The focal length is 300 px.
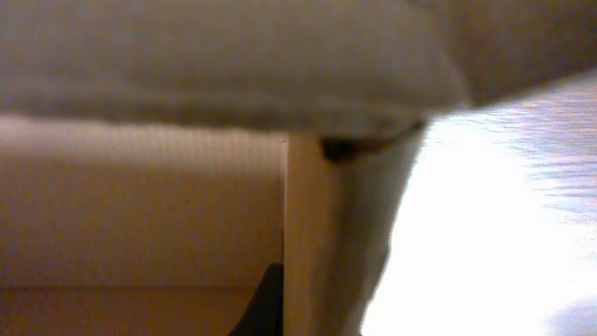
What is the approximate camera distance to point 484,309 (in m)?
0.241

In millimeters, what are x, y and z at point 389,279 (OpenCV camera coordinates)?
(61, 76, 206)

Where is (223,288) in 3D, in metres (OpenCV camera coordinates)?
(-0.039, 0.060, 0.152)

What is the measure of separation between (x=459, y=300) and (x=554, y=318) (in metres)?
0.108

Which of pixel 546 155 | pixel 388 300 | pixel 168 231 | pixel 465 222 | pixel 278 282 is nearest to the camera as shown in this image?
pixel 278 282

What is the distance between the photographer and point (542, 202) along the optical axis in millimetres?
181

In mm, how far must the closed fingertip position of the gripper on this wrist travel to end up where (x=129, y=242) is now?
89

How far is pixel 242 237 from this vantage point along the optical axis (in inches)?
5.73

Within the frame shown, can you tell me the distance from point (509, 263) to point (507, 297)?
0.147 ft

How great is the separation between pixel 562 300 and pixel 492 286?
76mm

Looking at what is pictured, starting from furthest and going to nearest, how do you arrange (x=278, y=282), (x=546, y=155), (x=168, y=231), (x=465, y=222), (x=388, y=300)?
(x=388, y=300) > (x=465, y=222) > (x=546, y=155) > (x=168, y=231) > (x=278, y=282)

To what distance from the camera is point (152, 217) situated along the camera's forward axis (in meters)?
0.136

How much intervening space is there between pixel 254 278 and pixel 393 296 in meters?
0.118

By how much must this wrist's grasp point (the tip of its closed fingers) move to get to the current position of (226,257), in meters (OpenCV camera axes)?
(-0.035, 0.009, 0.052)

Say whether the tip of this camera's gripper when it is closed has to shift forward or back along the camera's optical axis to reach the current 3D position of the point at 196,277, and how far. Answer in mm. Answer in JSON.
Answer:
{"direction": "forward", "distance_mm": 53}

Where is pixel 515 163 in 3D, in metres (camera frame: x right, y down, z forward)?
(0.117, -0.003, 0.163)

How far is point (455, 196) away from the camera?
171 mm

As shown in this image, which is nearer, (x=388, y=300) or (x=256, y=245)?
(x=256, y=245)

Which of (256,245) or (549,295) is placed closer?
(256,245)

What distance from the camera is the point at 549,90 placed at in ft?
0.461

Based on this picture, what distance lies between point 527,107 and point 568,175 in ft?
0.202

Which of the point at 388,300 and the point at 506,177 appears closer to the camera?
the point at 506,177

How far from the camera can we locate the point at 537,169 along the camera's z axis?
167 millimetres

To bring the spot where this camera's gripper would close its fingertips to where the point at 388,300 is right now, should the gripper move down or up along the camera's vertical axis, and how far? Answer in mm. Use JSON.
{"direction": "down", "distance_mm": 62}

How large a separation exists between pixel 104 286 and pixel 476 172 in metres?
0.198

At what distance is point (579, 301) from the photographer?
25.0cm

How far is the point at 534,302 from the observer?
9.58 inches
